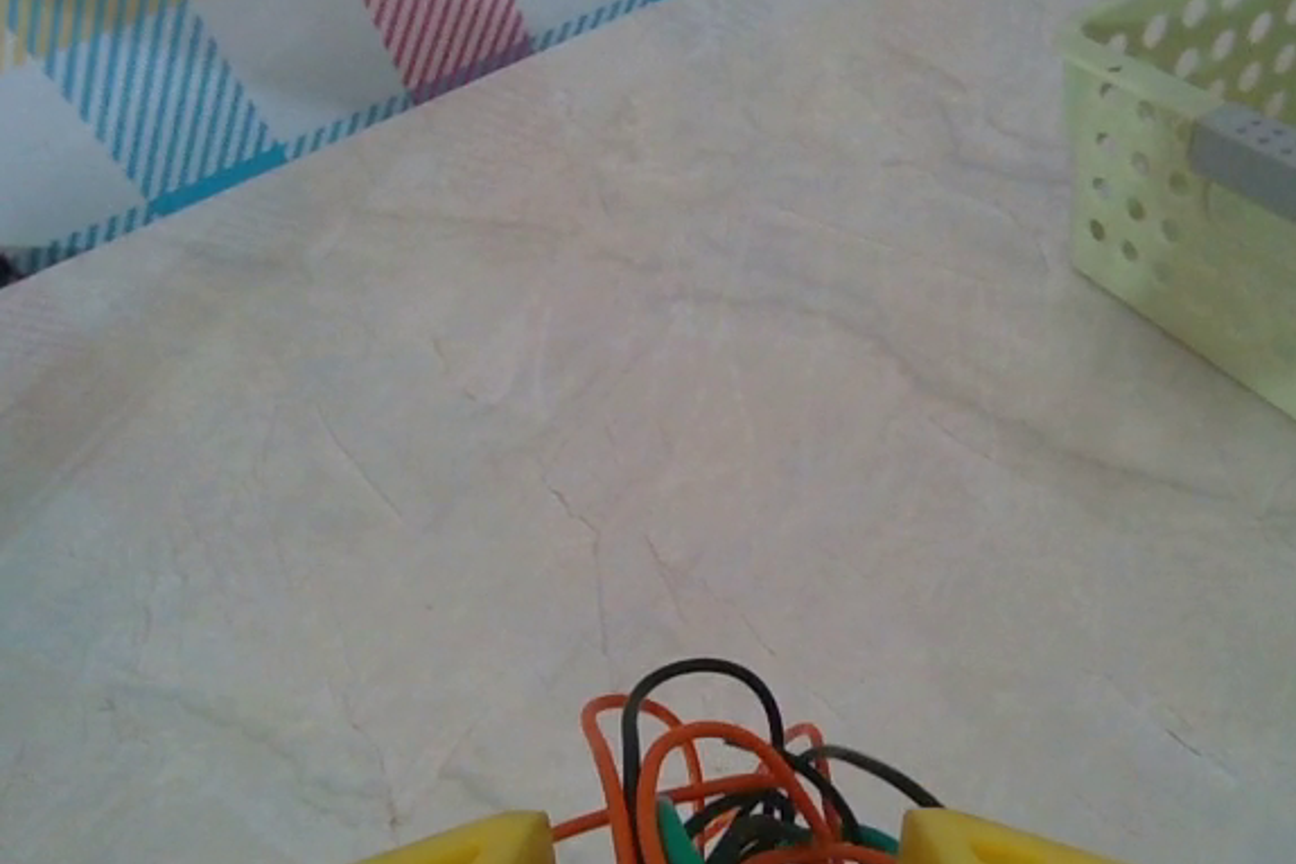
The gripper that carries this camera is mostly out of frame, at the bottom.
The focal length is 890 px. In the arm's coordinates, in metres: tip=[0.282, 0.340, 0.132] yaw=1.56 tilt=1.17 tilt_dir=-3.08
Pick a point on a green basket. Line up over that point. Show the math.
Green basket: at (1256, 120)
Spot straight below the gripper: (726, 858)
Gap right in the image ≈ 0.123 m
Gap up in the image ≈ 0.171 m
Image right, in the arm's axes = (cos(yaw), sin(yaw)) = (cos(1.56), sin(1.56)) = (0.011, 1.000)
Image up, in the arm's axes = (-sin(yaw), cos(yaw)) = (-1.000, 0.011)
Move = gap right × image right + gap up × image up = 0.123 × (0.011, 1.000) + 0.171 × (-1.000, 0.011) = (-0.170, 0.125) m
Goal = tip + move = (0.282, 0.340) + (-0.170, 0.125) = (0.112, 0.465) m
Length of the move = √((-0.170)² + 0.125²) = 0.211 m
Lined up already (within 0.02 m)? 0.211 ≥ 0.02, so no
